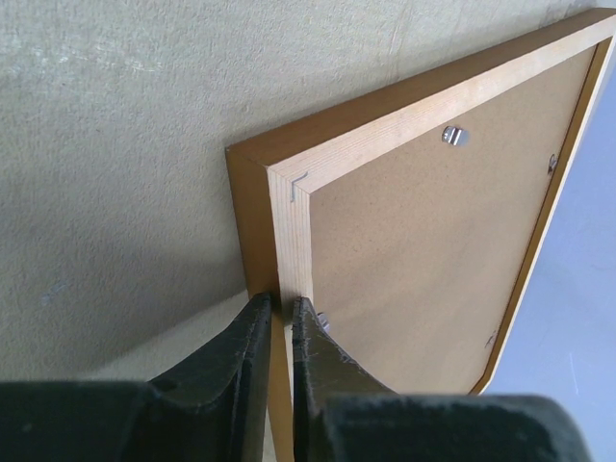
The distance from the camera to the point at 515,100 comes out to 0.234 m.
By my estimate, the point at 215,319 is 0.149 m from the camera.
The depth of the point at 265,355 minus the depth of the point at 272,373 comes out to -0.054 m.
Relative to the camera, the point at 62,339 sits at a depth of 0.110 m.
